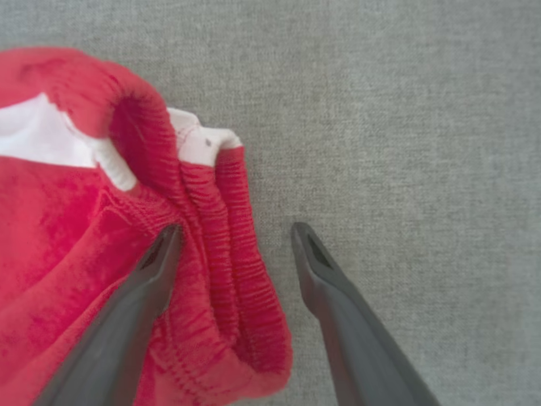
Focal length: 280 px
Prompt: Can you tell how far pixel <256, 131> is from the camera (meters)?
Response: 0.104 meters.

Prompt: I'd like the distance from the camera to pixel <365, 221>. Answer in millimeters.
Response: 103 millimeters.

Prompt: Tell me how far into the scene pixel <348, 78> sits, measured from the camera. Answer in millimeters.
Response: 103 millimeters.

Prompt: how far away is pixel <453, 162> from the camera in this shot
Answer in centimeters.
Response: 10.1 centimeters.

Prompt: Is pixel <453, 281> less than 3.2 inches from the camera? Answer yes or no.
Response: No.

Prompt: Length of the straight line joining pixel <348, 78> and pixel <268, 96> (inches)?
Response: 1.1 inches.

